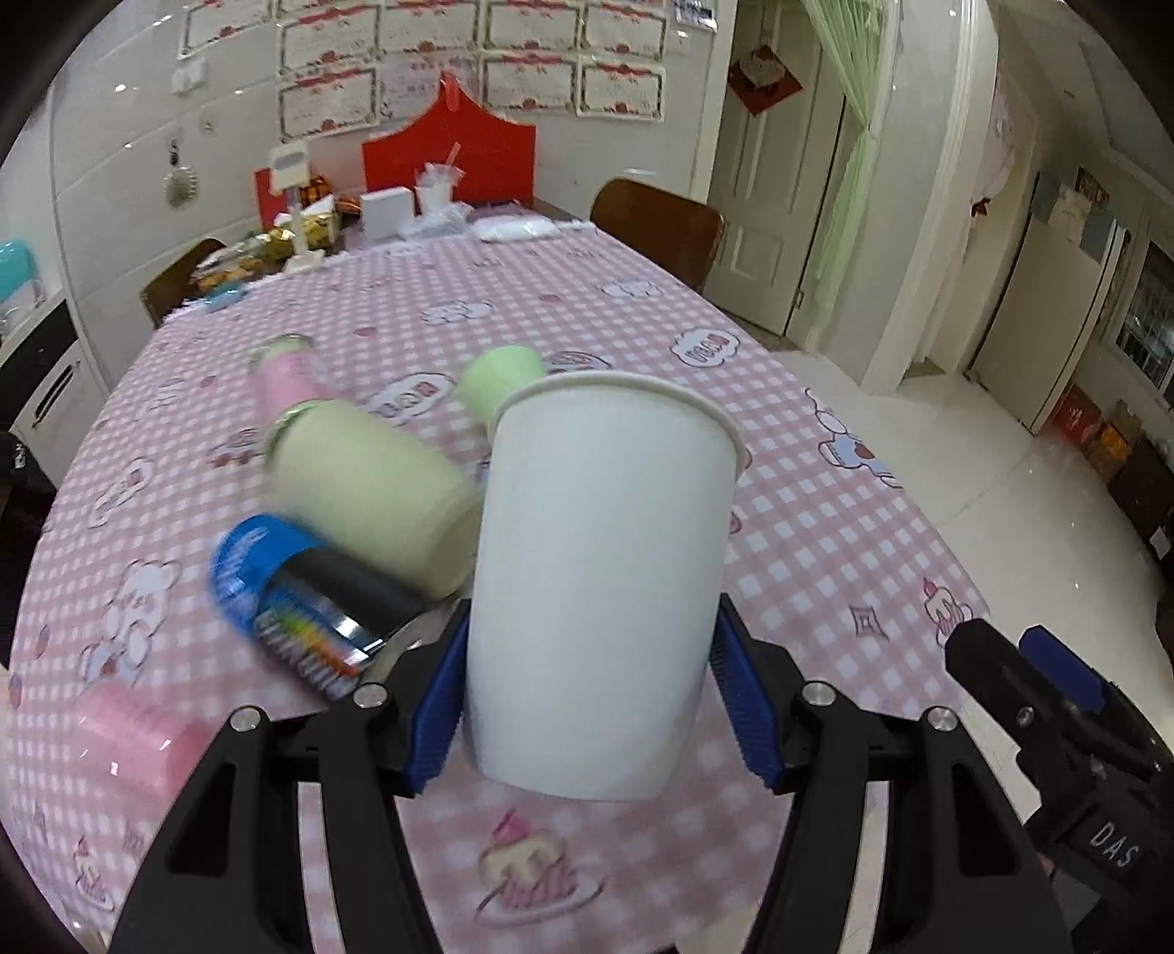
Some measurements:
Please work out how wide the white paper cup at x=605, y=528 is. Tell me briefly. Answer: Something like 2.1 inches.
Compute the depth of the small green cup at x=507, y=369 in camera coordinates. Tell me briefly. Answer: It's roughly 11.0 inches from the lens.
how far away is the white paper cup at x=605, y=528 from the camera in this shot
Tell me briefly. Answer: 3.4 inches from the camera.
